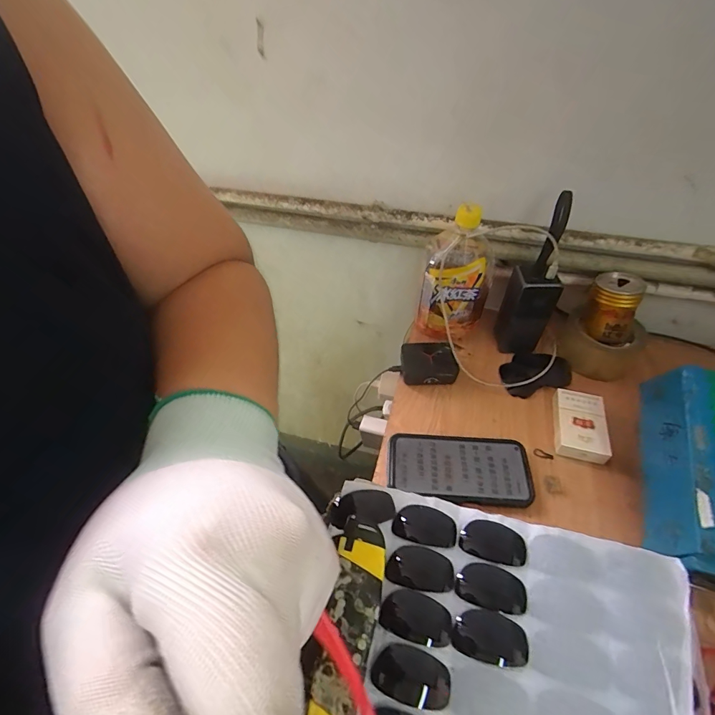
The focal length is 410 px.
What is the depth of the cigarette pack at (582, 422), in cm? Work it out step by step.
Opposite edges: (583, 392), (583, 461)
Physical span parallel to the image plane ~ 8.7 cm
Apparent span = 461 - 392 = 69 px
Distance = focal length * physical span / apparent span = 410 * 8.7 / 69 = 51.7 cm
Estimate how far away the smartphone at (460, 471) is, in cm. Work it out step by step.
Opposite edges: (386, 467), (531, 476)
Physical span parallel to the image plane ~ 17.1 cm
Apparent span = sqrt((531 - 386)**2 + (476 - 467)**2) = 145 px
Distance = focal length * physical span / apparent span = 410 * 17.1 / 145 = 48.4 cm
